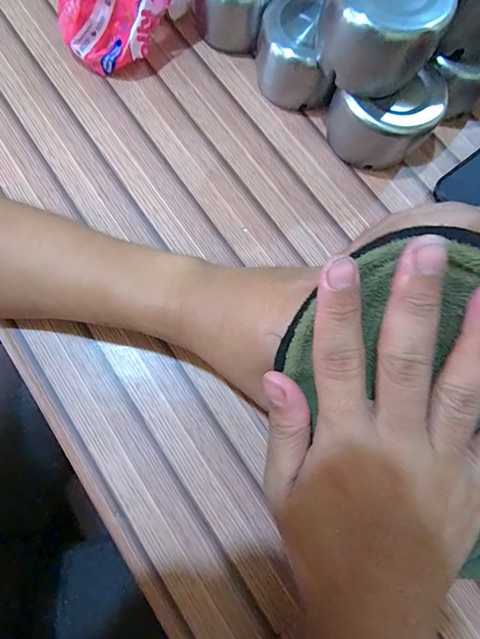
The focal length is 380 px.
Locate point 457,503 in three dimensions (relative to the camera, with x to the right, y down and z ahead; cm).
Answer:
(9.4, 8.0, 17.3)

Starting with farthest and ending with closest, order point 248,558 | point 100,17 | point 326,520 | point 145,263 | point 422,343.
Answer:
point 100,17
point 248,558
point 145,263
point 326,520
point 422,343

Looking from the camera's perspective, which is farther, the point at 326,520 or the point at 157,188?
the point at 157,188

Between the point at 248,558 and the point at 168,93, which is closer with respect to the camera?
the point at 248,558

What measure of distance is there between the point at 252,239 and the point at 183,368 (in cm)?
11.8

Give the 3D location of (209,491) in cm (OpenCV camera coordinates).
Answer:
(-2.1, 11.9, 26.5)

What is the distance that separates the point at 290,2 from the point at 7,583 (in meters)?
0.598

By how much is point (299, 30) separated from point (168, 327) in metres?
0.271

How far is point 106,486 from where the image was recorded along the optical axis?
262 millimetres

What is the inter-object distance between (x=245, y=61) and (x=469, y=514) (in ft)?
1.248

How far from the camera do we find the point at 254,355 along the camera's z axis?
0.210 metres

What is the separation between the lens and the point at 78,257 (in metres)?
0.230

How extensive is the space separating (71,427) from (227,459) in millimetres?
113

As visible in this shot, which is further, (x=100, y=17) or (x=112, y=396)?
(x=100, y=17)

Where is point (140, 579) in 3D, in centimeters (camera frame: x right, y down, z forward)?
(-6.6, 17.2, 25.3)

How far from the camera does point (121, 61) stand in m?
0.320

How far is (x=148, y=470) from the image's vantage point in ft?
0.870

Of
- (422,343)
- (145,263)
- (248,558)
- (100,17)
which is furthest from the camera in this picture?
(100,17)

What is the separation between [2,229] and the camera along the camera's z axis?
22.6 centimetres

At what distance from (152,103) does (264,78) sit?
0.332 ft

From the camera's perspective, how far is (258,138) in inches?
13.23

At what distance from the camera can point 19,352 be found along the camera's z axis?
0.277m

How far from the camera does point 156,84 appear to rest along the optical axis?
13.32 inches
